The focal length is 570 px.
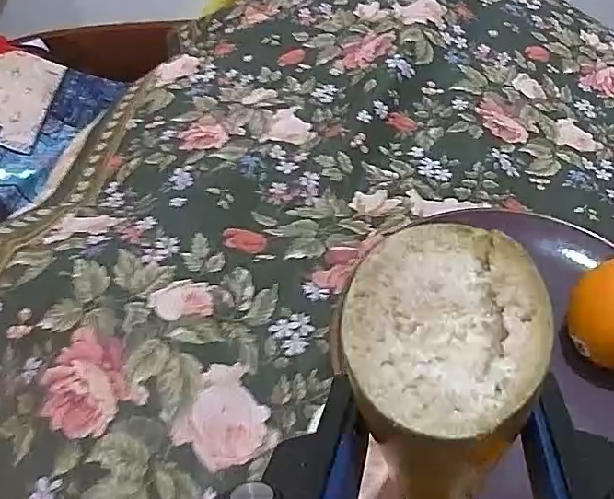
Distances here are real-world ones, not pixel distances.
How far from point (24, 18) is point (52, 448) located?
1.584 metres

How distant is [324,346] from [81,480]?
0.429 feet

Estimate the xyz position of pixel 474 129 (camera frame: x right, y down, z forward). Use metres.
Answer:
(0.129, -0.095, 0.422)

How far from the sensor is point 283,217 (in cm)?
36.8

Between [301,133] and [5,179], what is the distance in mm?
458

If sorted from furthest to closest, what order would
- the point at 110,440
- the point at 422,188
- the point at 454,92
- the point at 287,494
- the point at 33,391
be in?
the point at 454,92
the point at 422,188
the point at 33,391
the point at 110,440
the point at 287,494

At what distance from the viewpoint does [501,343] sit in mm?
89

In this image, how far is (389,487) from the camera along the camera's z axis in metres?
0.190

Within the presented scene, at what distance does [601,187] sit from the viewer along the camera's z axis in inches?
15.49

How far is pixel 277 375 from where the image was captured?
0.260 metres

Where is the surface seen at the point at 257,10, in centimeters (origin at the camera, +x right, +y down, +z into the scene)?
(-7.2, -28.6, 64.7)

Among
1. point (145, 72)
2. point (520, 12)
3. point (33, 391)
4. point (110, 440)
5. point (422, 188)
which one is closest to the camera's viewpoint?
point (110, 440)

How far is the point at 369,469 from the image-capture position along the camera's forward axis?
0.644 ft

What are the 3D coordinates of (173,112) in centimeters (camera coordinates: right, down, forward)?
(-12.7, -12.3, 50.6)

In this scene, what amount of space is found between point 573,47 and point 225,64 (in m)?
0.372

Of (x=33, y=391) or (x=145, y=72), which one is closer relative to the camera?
(x=33, y=391)

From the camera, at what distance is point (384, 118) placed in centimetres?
43.2

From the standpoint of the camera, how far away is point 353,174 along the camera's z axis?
1.316ft

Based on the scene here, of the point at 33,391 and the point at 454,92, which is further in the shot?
the point at 454,92

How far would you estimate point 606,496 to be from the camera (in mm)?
70

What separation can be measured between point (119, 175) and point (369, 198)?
0.214 metres

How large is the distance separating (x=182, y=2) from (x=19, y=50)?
68.0 cm

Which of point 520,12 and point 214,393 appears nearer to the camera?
point 214,393
